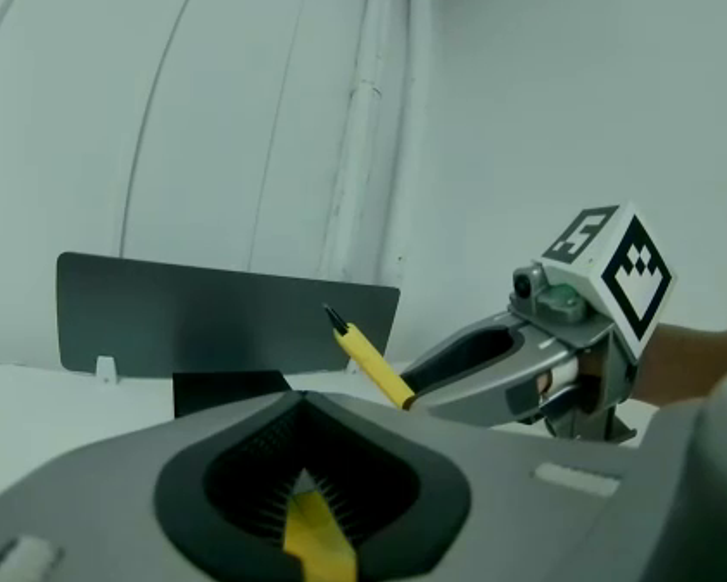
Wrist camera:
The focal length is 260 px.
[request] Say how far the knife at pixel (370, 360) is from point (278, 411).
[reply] It's about 7.7 cm.
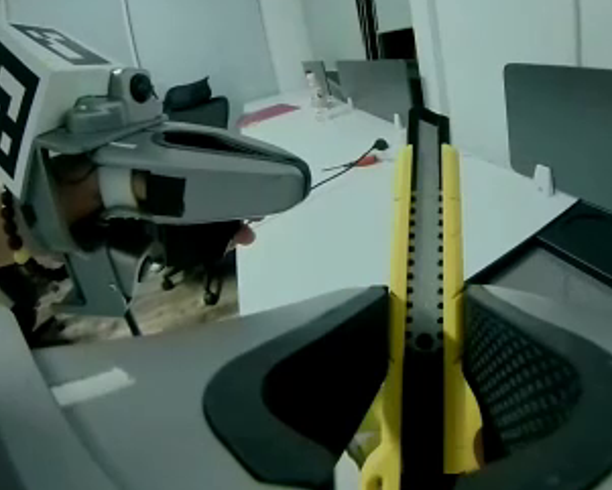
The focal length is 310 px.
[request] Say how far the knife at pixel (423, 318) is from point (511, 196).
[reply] It's about 53.0 cm.
